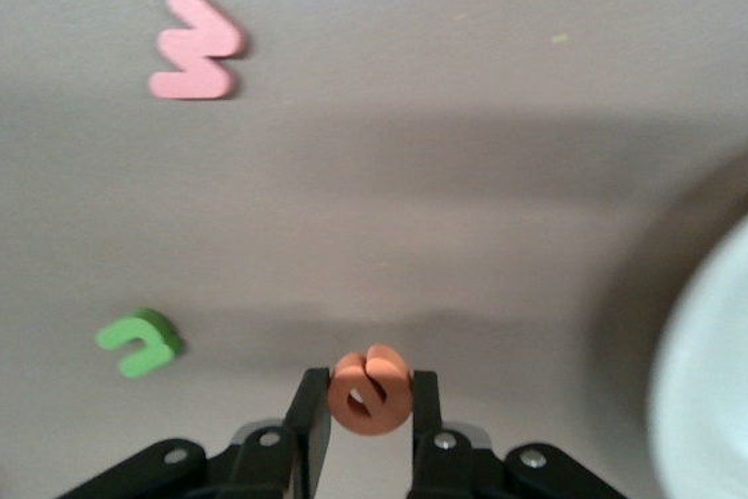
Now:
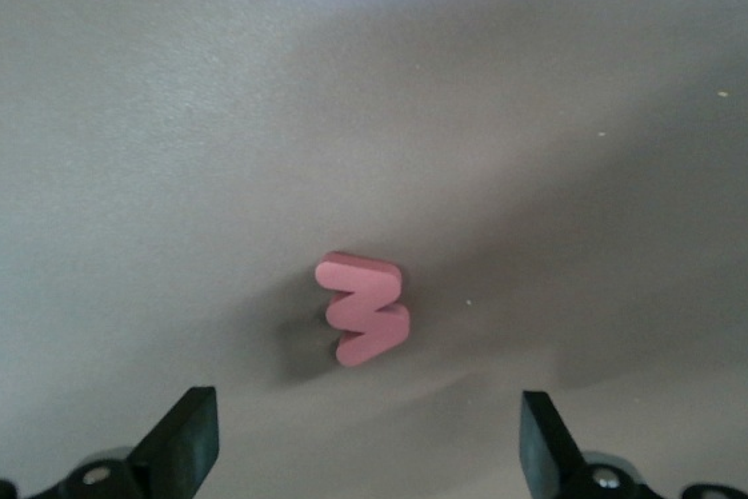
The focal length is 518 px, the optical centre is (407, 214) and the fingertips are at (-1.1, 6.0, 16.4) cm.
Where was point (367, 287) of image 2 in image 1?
[206, 31]
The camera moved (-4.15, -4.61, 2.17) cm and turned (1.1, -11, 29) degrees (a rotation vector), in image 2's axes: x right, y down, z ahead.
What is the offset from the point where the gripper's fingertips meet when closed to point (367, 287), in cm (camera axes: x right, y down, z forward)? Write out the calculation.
In image 1: (206, 31)
Lens distortion: small
With the camera's turn undone = (206, 31) rotated by (-1.1, 11, -29) degrees = (255, 141)
Disparity in y = 141 - 287 = -146 px
Pixels from centre = 141 - 214 = -73 px
Depth = (focal length * move down - pixels from centre * move ahead) / disparity = (518 * (-4.61) - (-73) * 2.17) / (-146) = (-2387.98 - (-158.41)) / (-146) = -2229.57 / (-146) = 15.3 cm
Right of the camera = (x - centre x) * depth / focal length = (367 - 407) * 15.3 / 518 = -1.2 cm
Down from the camera = (y - centre y) * depth / focal length = (287 - 214) * 15.3 / 518 = 2.2 cm
From the fingertips = (right, down, depth) - fingertips = (-1.2, 2.2, 15.3) - (-1.1, 6.0, 16.4) = (-0.1, -3.8, -1.1) cm
Between the fingers? no
